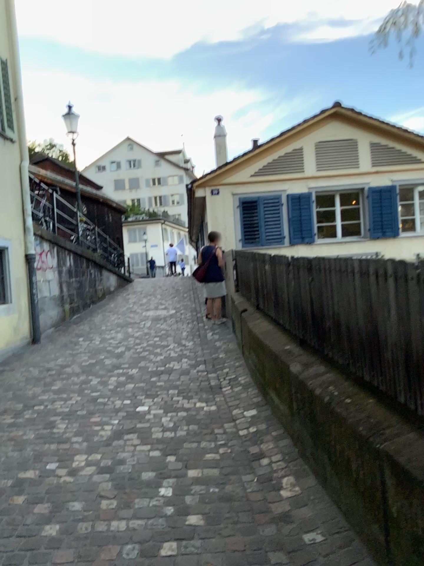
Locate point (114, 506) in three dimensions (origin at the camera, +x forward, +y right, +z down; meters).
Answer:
(2.57, -0.53, 1.26)

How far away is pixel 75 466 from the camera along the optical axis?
3.05m

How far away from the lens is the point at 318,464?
2.60 meters

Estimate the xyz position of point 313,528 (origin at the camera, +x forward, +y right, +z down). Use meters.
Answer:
(2.25, 0.49, 1.21)

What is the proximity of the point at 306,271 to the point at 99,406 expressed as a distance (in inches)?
91.9

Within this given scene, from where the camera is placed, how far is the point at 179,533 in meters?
2.31

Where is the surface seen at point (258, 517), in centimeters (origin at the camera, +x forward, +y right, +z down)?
(241, 24, 124)

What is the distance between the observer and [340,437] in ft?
7.17

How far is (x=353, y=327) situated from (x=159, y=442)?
1.79 m

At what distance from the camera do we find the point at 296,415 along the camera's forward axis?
10.1 feet

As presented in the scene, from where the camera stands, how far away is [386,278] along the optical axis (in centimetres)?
190

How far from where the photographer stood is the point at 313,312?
115 inches

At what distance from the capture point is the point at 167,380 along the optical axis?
4906 mm

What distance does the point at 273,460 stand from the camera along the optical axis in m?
2.99

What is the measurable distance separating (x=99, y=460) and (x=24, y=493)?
529 mm
